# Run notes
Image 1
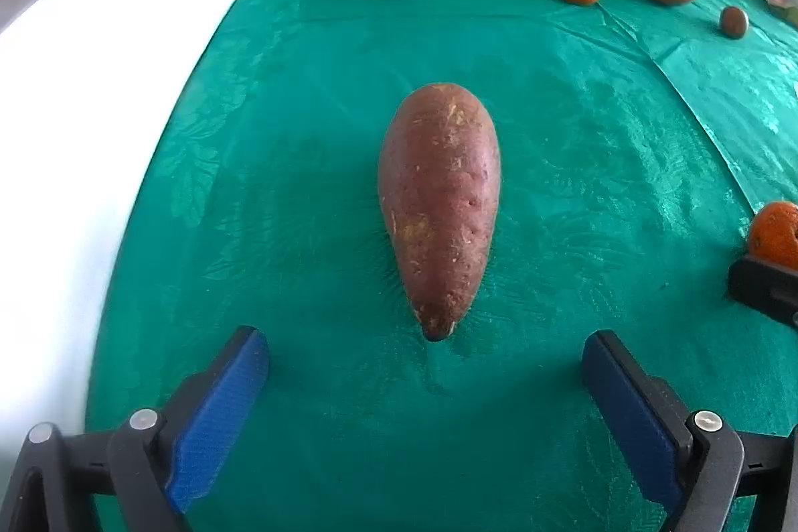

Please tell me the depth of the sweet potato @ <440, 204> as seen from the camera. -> 109 millimetres
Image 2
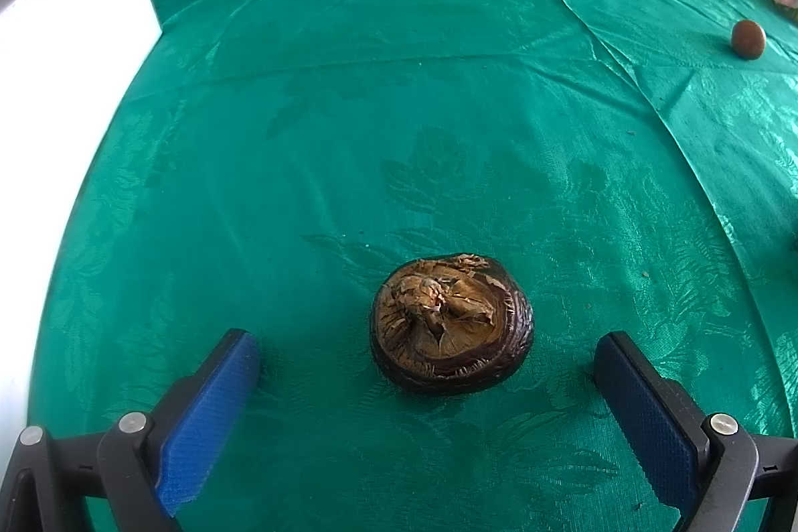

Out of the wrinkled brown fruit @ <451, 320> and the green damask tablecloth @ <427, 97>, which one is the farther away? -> the green damask tablecloth
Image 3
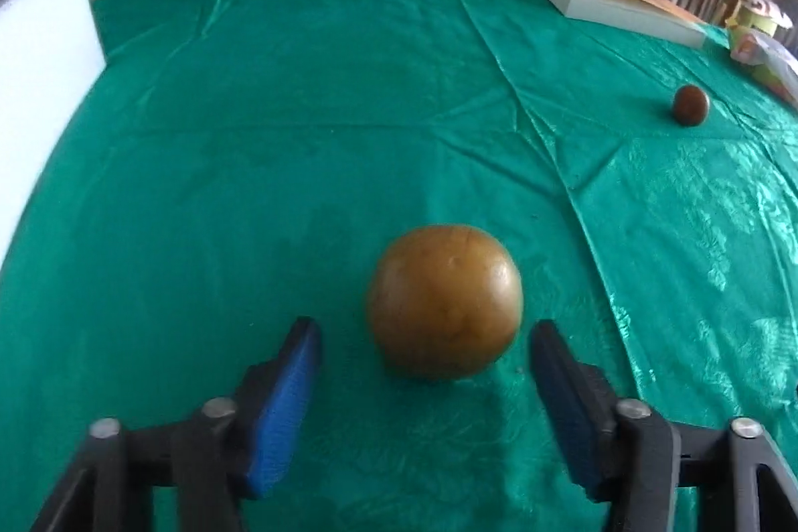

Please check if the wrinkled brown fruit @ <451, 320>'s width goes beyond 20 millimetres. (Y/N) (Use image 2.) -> Y
